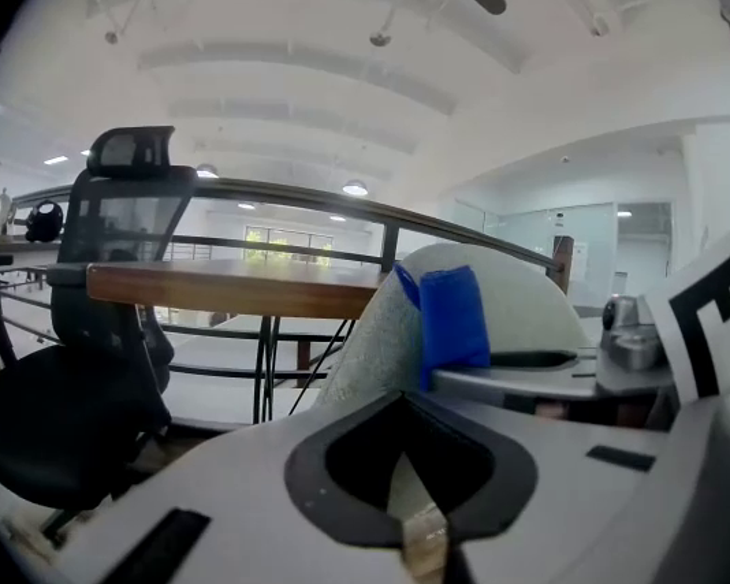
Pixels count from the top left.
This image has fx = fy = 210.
Input: farther from camera: the cloth seen at (454, 315) or point (425, 200)?
Output: Point (425, 200).
Input: How far away does point (368, 118) sit from the point where this was shot (feet)?
Output: 10.5 feet.
Input: Q: distance between the cloth seen at (454, 315) and point (414, 130) (feet)?
Output: 14.9 feet.
Input: Is it more than 0.24 feet from the camera to point (454, 305)?
Output: Yes.
Input: Which is farther from the spot the photo was taken from, point (517, 312) or point (414, 130)?
Output: Point (414, 130).
Input: Find the distance between point (224, 181) and the camera. I need it in feet.
Output: 2.1 feet.
Input: Please report the distance between the lens and point (576, 250). I need it in feet.
Output: 7.5 feet.
Input: Point (425, 200) is how far from point (224, 181) (feet)?
Output: 11.6 feet.
